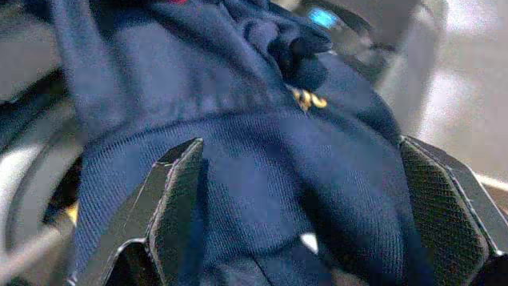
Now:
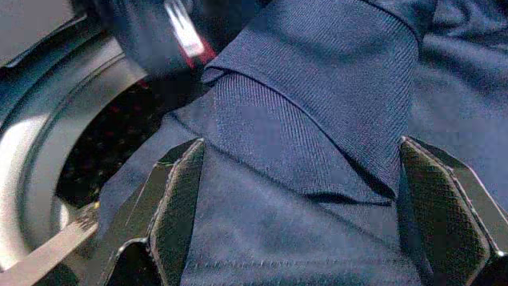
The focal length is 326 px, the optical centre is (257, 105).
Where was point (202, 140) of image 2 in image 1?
on the gripper
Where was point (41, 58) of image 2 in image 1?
[41, 93]
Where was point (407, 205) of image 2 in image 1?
on the gripper
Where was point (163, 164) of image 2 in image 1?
on the gripper
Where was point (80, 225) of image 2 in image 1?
[58, 229]
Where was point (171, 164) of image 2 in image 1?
on the gripper
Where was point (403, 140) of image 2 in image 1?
on the gripper
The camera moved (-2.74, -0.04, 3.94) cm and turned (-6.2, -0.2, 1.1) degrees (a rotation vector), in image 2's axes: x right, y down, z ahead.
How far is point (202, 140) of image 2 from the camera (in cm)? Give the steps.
In image 1: it moves with the camera, so can't triangulate
Estimated depth ≈ 11.0 cm
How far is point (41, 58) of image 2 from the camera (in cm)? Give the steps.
In image 1: (41, 93)
Lens distortion: small
With the camera's turn undone = (41, 93) rotated by (6.2, 0.2, -1.1) degrees = (40, 62)
Shift in y = 62 − 58 = 4 px, too small to triangulate
Estimated depth ≈ 36.0 cm
